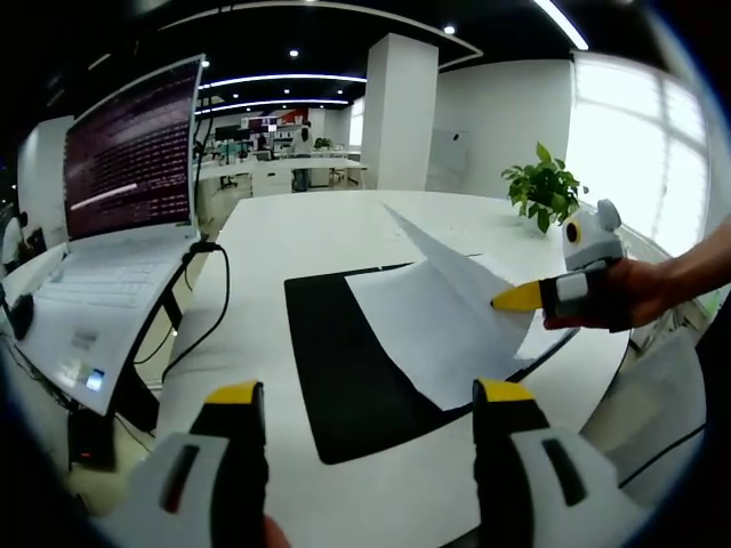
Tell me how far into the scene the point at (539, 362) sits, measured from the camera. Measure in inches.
About 10.8 inches.
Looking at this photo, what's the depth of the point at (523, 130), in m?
About 1.987 meters.
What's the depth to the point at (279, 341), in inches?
About 11.6 inches.
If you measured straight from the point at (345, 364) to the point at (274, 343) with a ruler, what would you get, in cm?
About 9.9 centimeters.
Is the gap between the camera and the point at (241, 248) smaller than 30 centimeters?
No.
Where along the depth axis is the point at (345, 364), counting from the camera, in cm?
About 27.3 centimeters.
